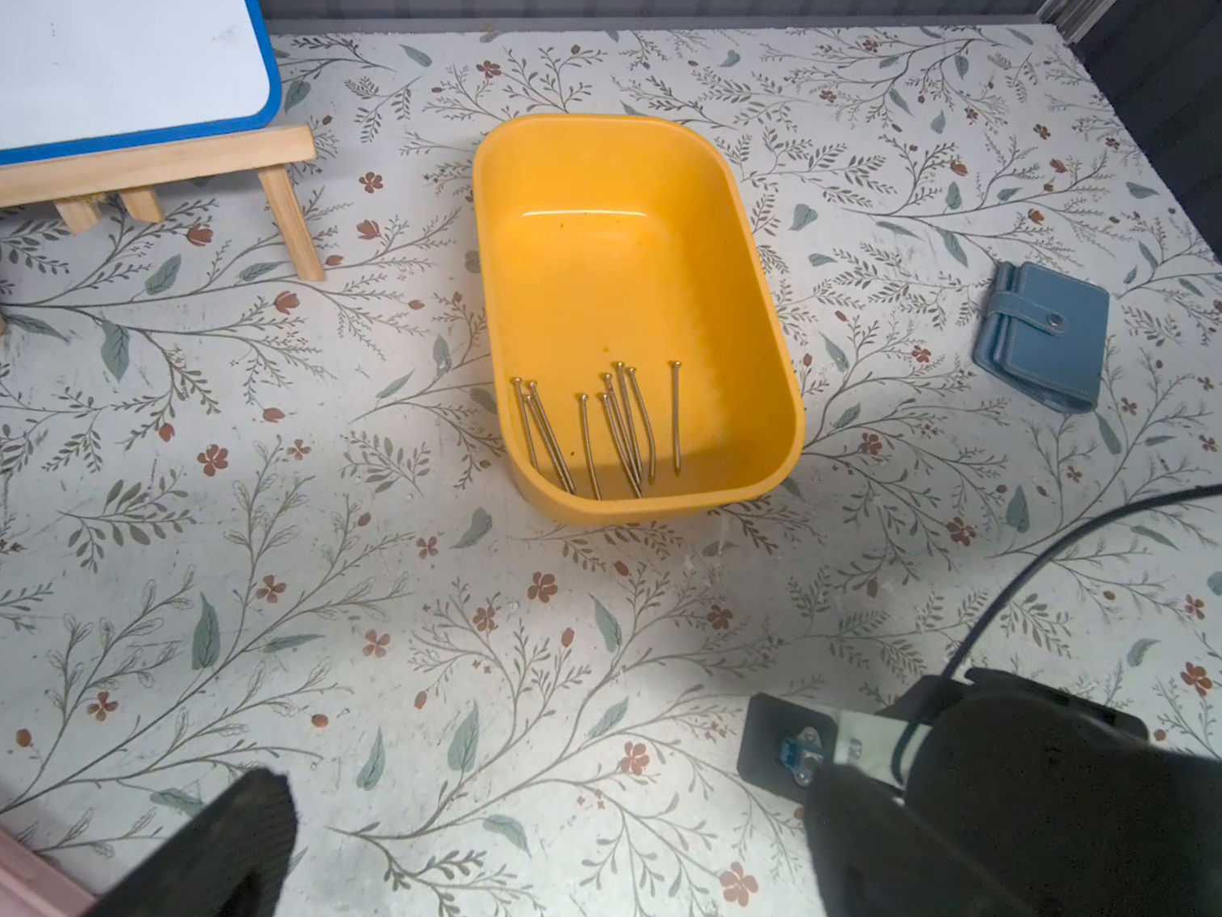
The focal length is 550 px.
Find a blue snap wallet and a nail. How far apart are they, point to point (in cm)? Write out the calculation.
Blue snap wallet: at (1045, 314), depth ≈ 40.3 cm
Nail: at (628, 368), depth ≈ 35.9 cm
Gap in the image plane ≈ 31.9 cm
Depth gap = 40.3 - 35.9 = 4.4 cm
Straight-line distance = sqrt(gap in the image plane^2 + depth gap^2) = sqrt(31.9^2 + 4.4^2) = 32.2 cm
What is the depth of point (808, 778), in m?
0.205
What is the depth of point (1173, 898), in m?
0.090
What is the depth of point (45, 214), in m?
0.345
